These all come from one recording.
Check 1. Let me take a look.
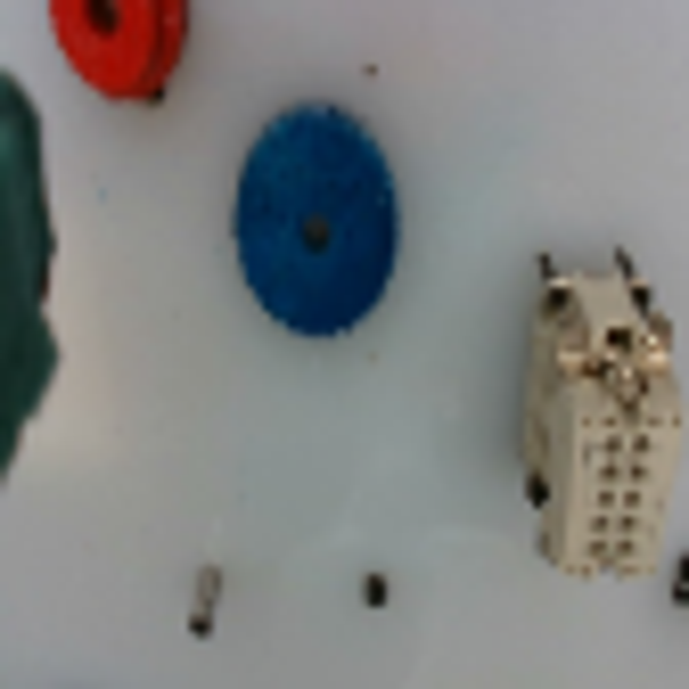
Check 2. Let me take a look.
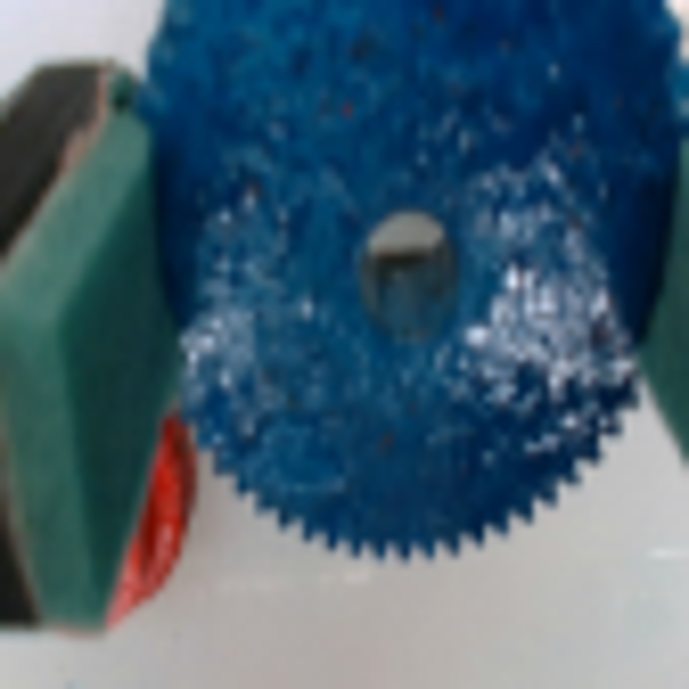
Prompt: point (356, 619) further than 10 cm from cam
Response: Yes

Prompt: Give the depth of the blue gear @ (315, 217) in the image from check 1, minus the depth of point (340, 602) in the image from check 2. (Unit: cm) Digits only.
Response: -4.5

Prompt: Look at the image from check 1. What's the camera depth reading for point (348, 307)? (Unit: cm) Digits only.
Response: 31.4

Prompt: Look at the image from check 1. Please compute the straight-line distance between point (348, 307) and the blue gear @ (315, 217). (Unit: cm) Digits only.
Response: 4.8

